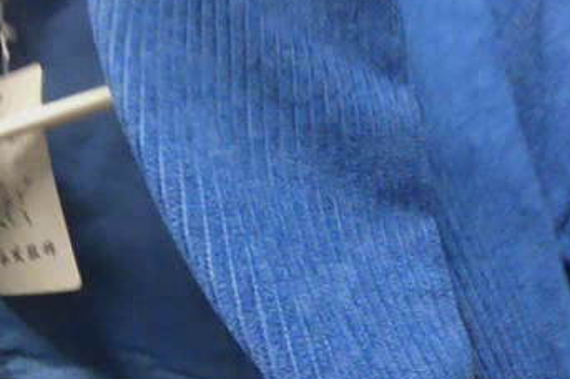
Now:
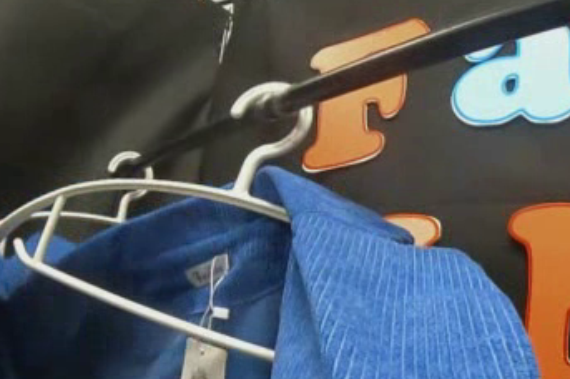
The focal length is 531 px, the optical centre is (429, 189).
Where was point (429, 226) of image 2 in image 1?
hidden
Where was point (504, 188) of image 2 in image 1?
out of view
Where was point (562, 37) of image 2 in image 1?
out of view
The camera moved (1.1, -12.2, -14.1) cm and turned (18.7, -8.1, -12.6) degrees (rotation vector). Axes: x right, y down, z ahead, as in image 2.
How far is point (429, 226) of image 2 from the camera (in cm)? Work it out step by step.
Match in image 1: hidden, so can't triangulate
Depth ~ 88.4 cm
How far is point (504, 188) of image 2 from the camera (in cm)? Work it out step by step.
Match in image 1: out of view, so can't triangulate
Depth ~ 85.4 cm
